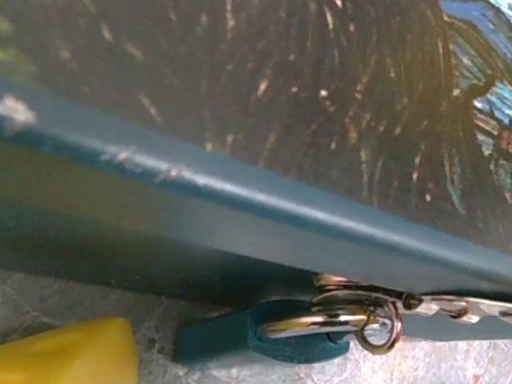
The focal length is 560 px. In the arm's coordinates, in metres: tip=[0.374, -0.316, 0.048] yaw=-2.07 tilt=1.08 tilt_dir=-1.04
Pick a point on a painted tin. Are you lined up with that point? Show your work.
Painted tin: at (225, 10)
Where the gripper would land, going straight down: (324, 344)
Gap right in the picture ≈ -0.047 m
Gap up in the picture ≈ 0.025 m
Picture right, in the arm's axes = (cos(yaw), sin(yaw)) = (cos(-2.07), sin(-2.07)) = (-0.479, -0.878)
Picture up, in the arm's axes = (-sin(yaw), cos(yaw)) = (0.878, -0.479)
Move = gap right × picture right + gap up × picture up = -0.047 × (-0.479, -0.878) + 0.025 × (0.878, -0.479) = (0.044, 0.029) m
Goal = tip + move = (0.374, -0.316) + (0.044, 0.029) = (0.418, -0.287) m
Length of the move = √(0.044² + 0.029²) = 0.053 m
Lined up (within 0.02 m)? 0.053 ≥ 0.02, so no
